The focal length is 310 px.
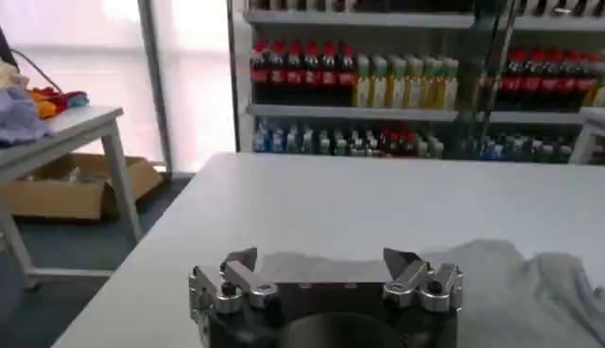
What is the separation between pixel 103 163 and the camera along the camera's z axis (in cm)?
205.0

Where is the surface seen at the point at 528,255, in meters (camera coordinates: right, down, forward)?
(0.257, 0.089, 0.352)

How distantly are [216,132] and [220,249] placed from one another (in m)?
1.828

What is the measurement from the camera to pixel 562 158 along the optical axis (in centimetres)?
136.1

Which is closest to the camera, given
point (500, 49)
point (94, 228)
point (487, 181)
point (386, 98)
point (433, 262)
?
point (433, 262)

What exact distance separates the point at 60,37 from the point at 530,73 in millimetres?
2490

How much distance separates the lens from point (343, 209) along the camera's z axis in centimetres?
43.7

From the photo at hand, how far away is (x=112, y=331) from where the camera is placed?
0.823 feet

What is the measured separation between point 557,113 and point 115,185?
172.0cm

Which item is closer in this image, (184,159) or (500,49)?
(500,49)

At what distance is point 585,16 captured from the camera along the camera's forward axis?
119.9cm

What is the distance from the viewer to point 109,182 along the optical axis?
172.8cm

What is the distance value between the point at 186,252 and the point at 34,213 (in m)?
1.922

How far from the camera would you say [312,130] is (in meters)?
1.503

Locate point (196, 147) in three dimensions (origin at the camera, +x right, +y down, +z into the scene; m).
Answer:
(-0.729, -0.210, 2.116)

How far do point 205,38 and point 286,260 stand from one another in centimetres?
183.6

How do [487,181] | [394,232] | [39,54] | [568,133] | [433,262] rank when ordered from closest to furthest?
[433,262] < [394,232] < [487,181] < [568,133] < [39,54]

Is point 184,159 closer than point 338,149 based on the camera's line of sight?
No

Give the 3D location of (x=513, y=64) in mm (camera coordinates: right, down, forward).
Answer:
(862, -464, 1268)

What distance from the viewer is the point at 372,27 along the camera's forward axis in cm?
149.8

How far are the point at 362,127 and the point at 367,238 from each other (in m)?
1.252

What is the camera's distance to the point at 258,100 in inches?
53.16

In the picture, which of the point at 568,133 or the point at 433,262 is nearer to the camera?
the point at 433,262
